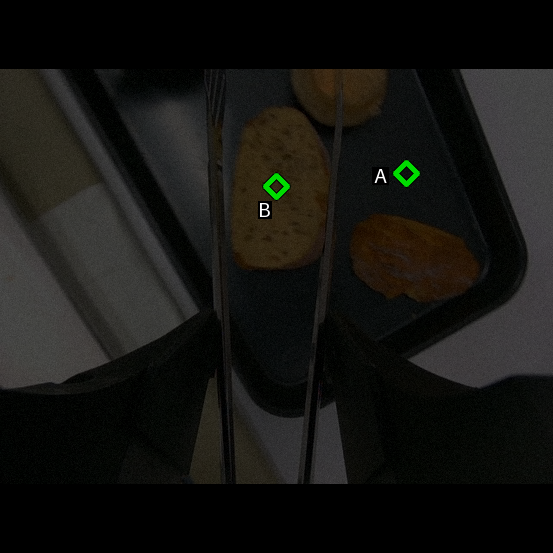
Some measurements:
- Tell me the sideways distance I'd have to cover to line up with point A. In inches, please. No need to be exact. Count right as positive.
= +4
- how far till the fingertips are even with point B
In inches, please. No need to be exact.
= 4
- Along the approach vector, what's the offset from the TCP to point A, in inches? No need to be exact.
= 6
